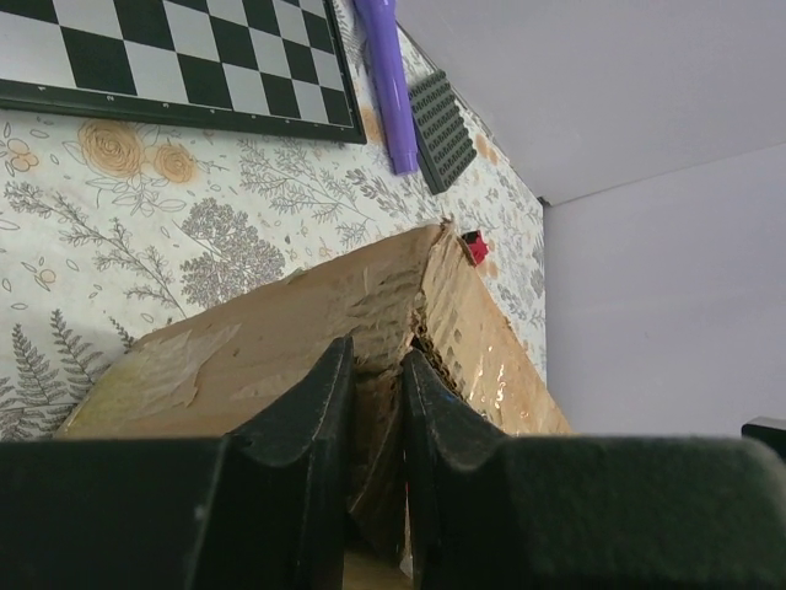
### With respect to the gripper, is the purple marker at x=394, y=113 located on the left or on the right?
right

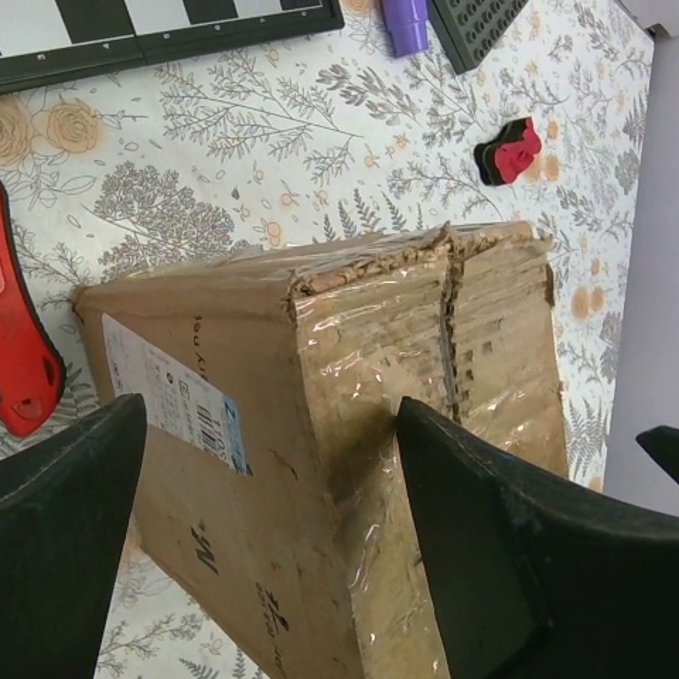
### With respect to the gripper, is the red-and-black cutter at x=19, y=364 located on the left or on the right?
left

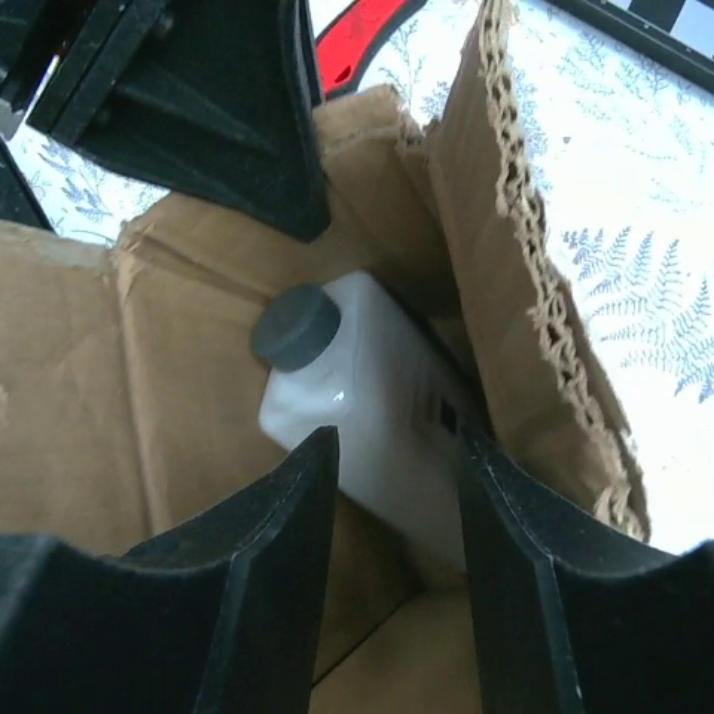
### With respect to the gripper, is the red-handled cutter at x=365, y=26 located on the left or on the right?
left

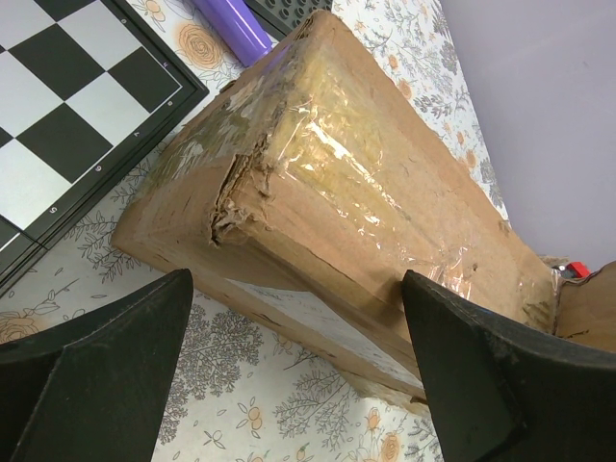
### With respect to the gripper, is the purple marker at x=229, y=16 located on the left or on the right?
left

